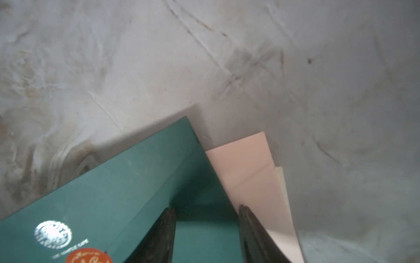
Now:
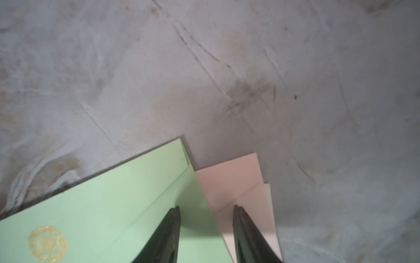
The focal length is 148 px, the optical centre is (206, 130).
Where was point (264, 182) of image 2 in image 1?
[275, 165]
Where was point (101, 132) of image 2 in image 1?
[108, 118]
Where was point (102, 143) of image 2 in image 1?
[110, 129]
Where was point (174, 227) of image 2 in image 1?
on the gripper
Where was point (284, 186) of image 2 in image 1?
[300, 169]
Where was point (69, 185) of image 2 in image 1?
[89, 169]
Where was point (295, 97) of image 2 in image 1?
[309, 61]
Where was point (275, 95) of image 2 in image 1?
[282, 61]
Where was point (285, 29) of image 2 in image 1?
out of view
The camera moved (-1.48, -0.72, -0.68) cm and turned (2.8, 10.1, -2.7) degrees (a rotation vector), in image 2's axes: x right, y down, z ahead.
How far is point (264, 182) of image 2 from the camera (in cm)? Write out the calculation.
In image 1: (275, 165)
Lens distortion: small
Without the rotation = (275, 165) rotated by (-2.8, -10.1, 2.7) degrees = (244, 173)
Parallax in x = 244 − 264 = -20 px
Pixels from centre = 244 − 206 = 38 px
Depth = (focal length × move right − pixels from centre × move ahead) / parallax = (148 × (-1.48) − 38 × (-0.68)) / (-20) = (-219.04 − (-25.84)) / (-20) = -193.2 / (-20) = 9.7 cm
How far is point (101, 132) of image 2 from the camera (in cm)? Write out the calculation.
In image 1: (108, 118)
Lens distortion: small
Without the rotation = (108, 118) rotated by (-2.8, -10.1, 2.7) degrees = (66, 118)
Parallax in x = 66 − 101 = -35 px
Pixels from centre = 66 − 206 = -140 px
Depth = (focal length × move right − pixels from centre × move ahead) / parallax = (148 × (-1.48) − (-140) × (-0.68)) / (-35) = (-219.04 − 95.2) / (-35) = -314.24 / (-35) = 9.0 cm
